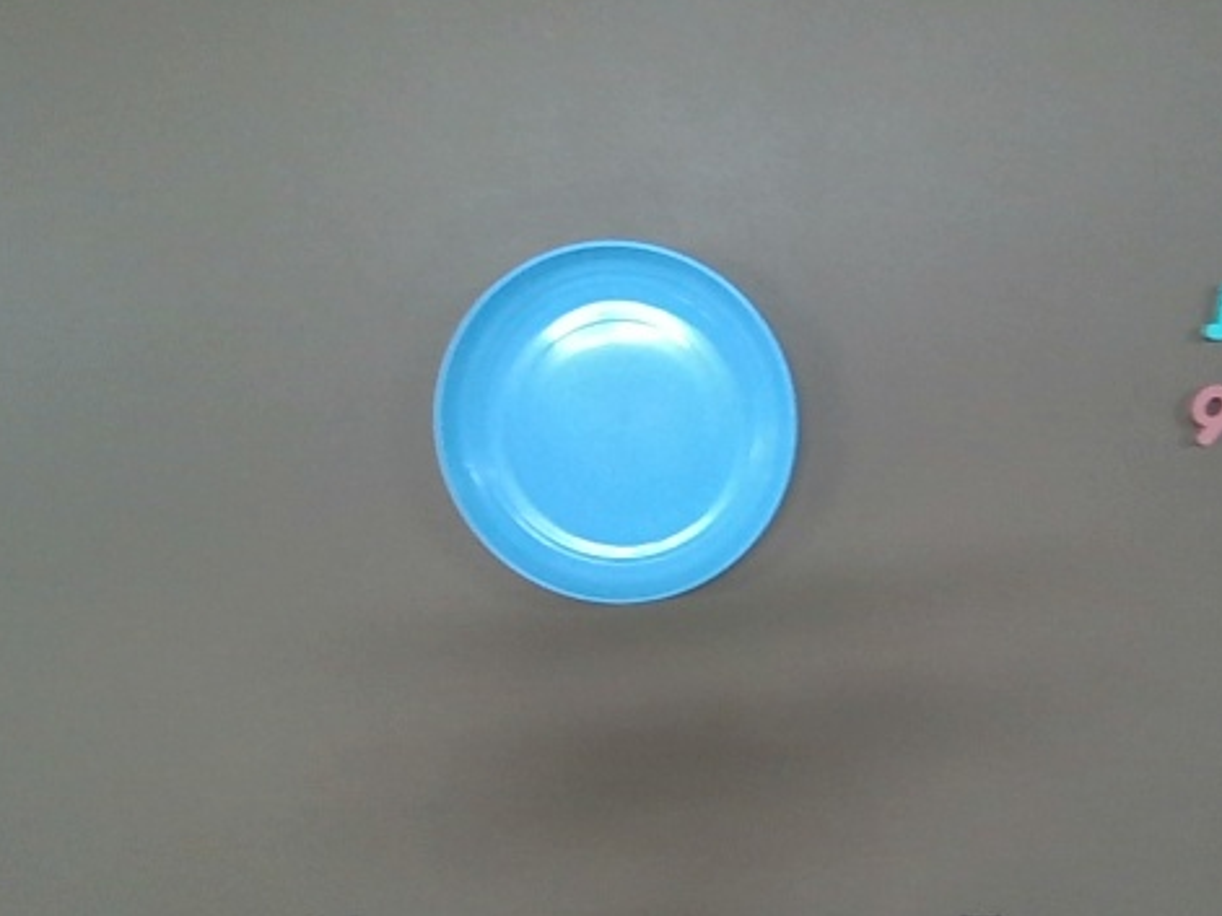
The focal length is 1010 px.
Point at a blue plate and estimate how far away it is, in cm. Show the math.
Position in the image: (618, 424)
Edge pixels: (434, 422), (795, 422)
Size in pixels = 795 - 434 = 361 px
Real size ~ 19.8 cm
Depth = focal length * real size / size in pixels = 1010 * 19.8 / 361 = 55.4 cm
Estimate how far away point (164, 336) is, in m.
0.560
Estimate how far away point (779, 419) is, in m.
0.557
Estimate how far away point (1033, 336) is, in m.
0.568
